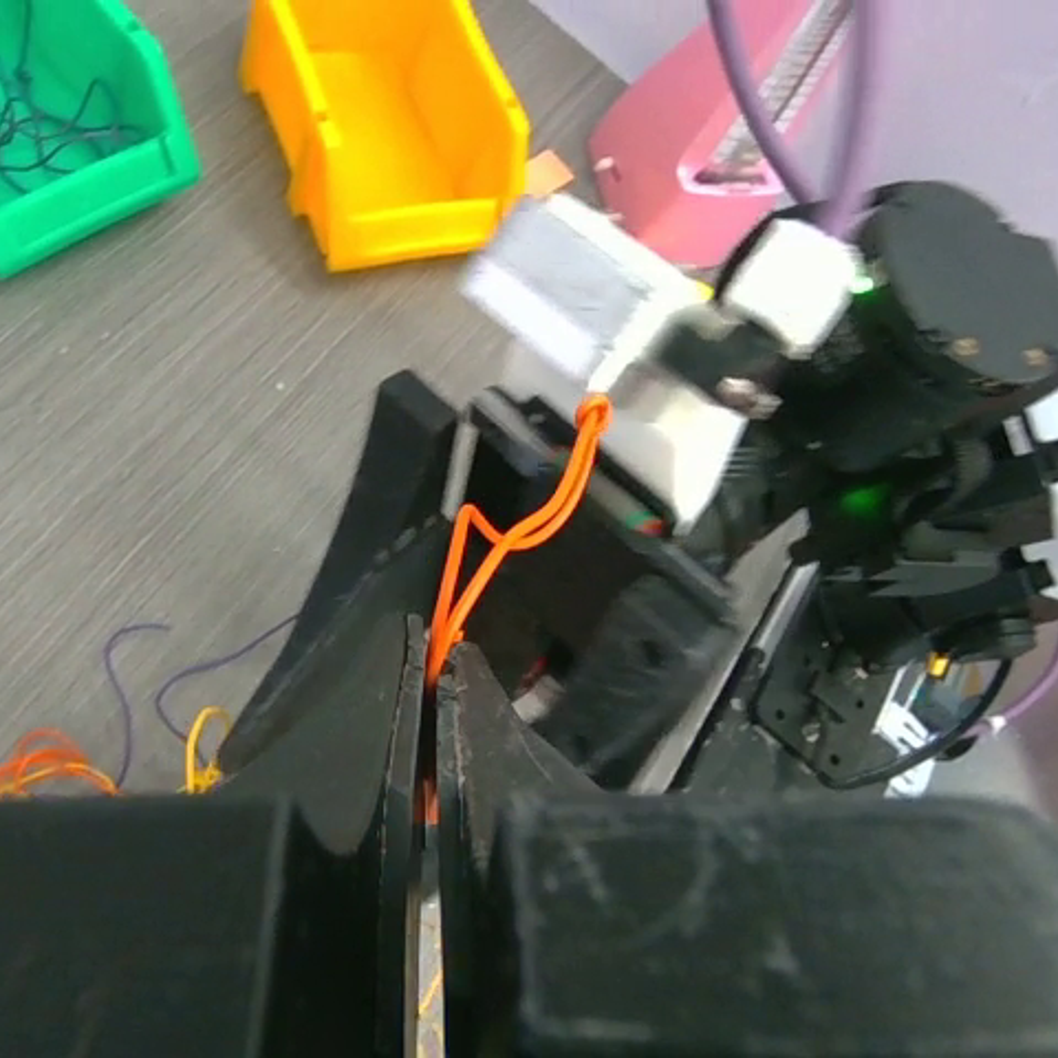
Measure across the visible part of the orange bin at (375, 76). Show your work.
Real span ~ 14.0 cm
Edges: (276, 135), (527, 135)
Apparent span = 527 - 276 = 251 px
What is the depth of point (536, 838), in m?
0.035
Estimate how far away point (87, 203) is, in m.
0.464
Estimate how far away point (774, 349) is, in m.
0.192
